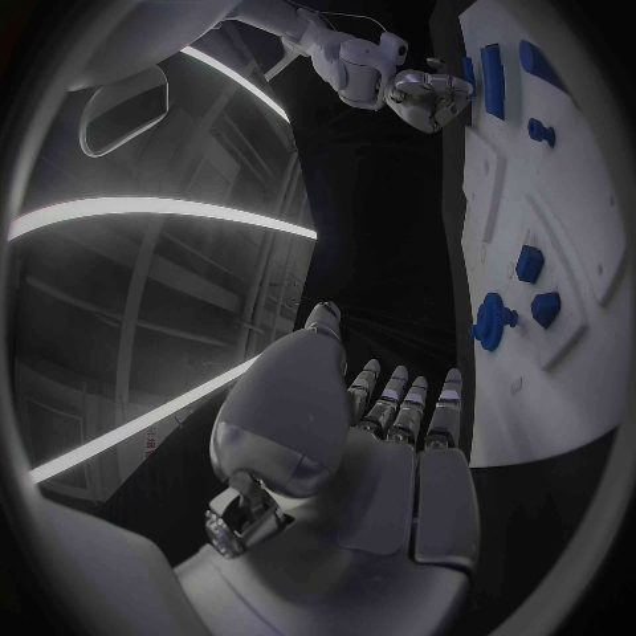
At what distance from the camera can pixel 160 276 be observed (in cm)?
147.5
